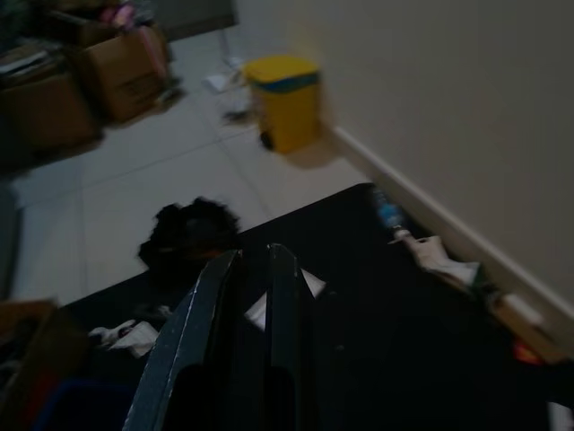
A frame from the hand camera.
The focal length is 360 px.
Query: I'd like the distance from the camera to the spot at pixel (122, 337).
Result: about 87 centimeters
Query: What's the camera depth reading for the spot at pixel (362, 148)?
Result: about 121 centimeters
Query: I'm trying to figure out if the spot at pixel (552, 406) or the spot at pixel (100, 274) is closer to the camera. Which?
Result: the spot at pixel (552, 406)
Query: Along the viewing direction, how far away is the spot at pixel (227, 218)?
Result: about 101 centimeters
